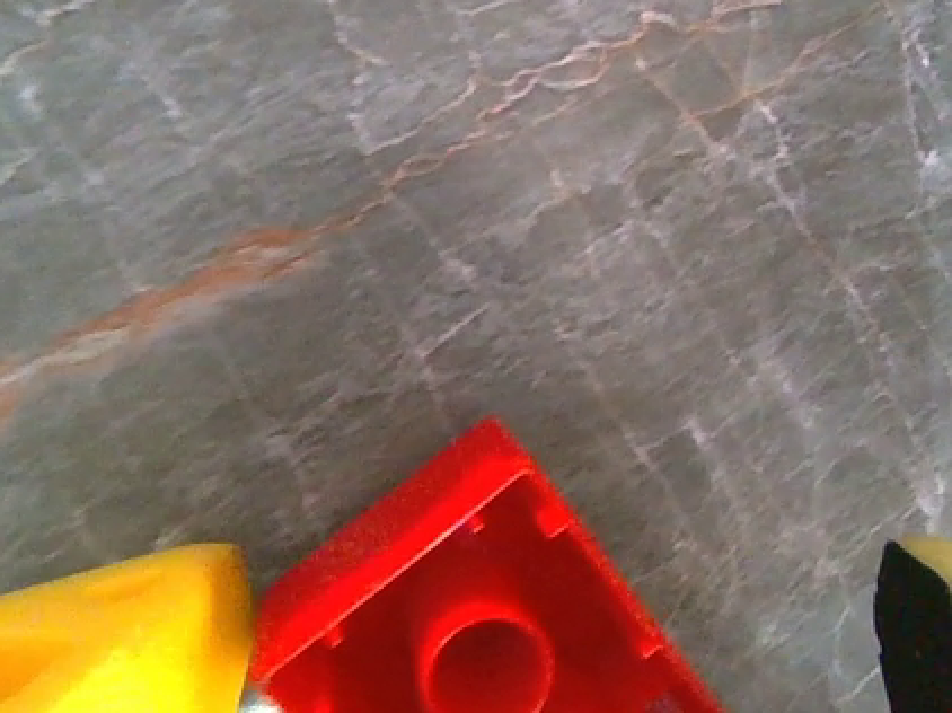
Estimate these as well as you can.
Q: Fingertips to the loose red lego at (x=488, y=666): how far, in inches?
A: 0.4 in
